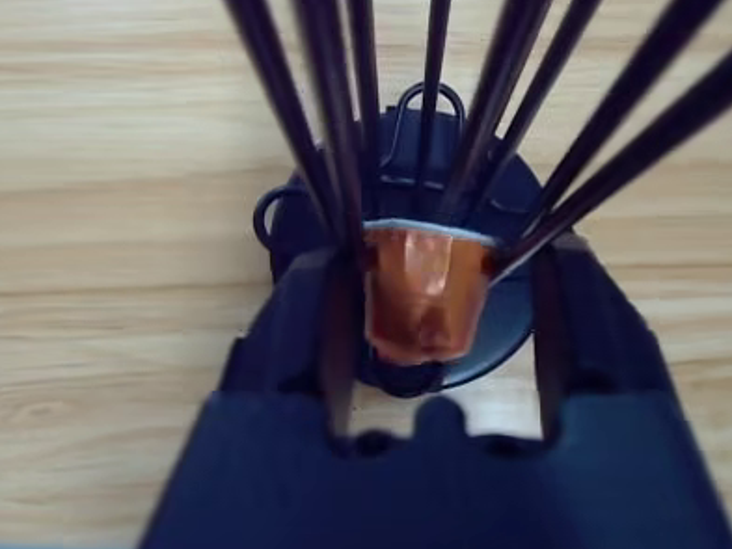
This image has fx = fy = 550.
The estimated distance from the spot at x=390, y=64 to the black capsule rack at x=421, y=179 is 5.9 cm.
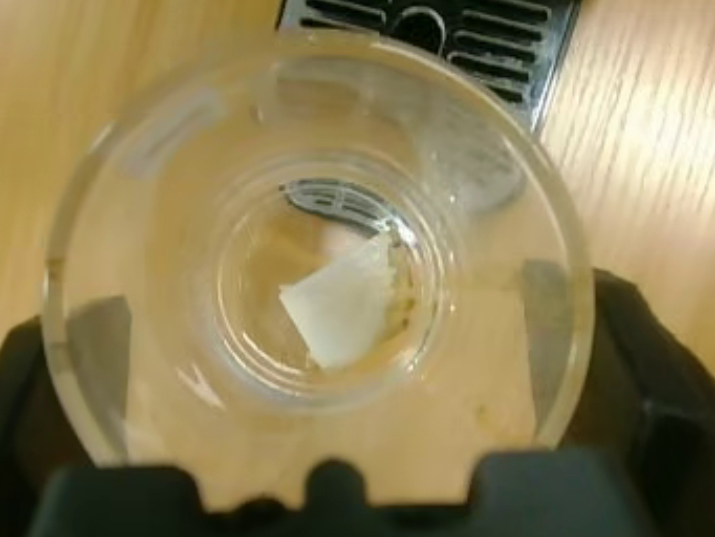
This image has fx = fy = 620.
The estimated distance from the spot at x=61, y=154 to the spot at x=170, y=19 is 6.1 cm.
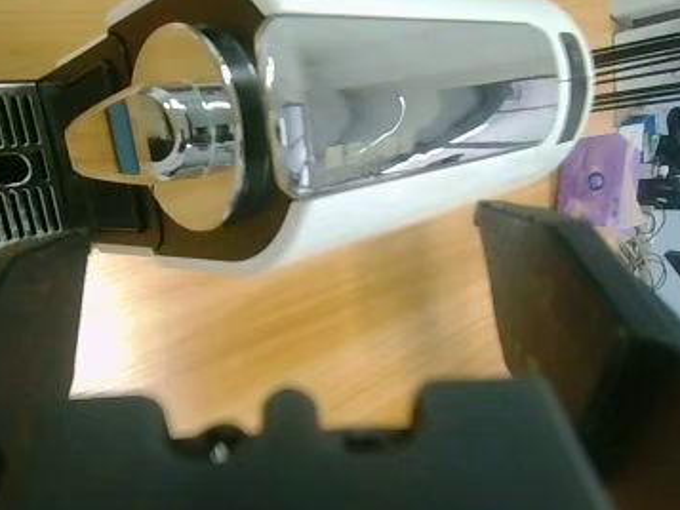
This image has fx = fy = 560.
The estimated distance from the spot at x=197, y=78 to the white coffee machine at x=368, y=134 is 5.4 cm.
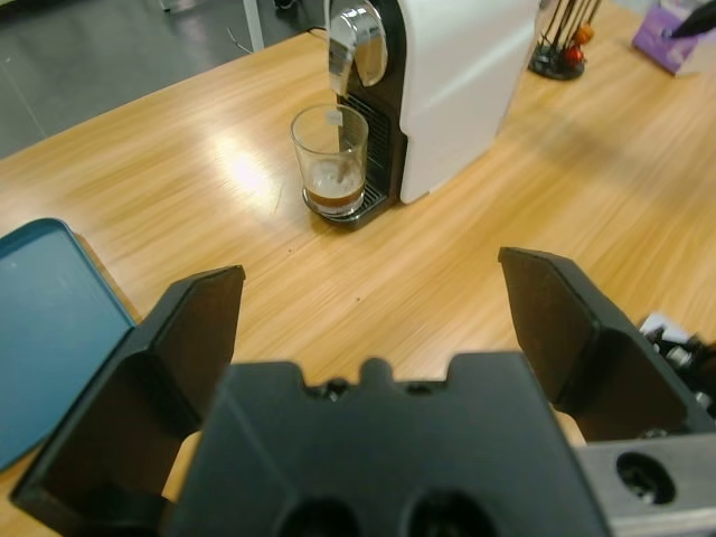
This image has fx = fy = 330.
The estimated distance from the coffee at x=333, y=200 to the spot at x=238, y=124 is 24.2 cm.
